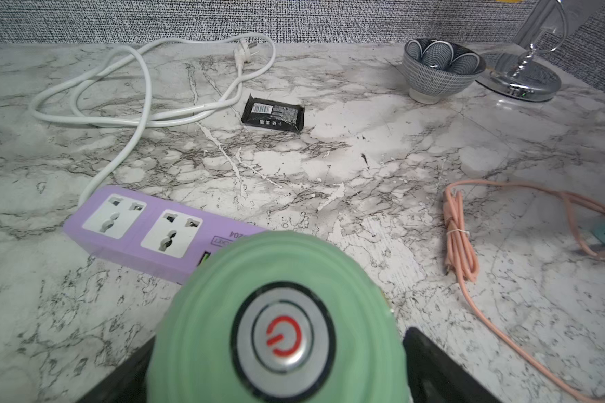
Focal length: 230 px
How far does the hand need to go straight ahead to be even with the purple power strip? Use cm. Just the number.
Answer: 8.3
sideways offset the purple power strip vs gripper
Use cm. Just the number. Use signs: + is right.
Answer: -4.8
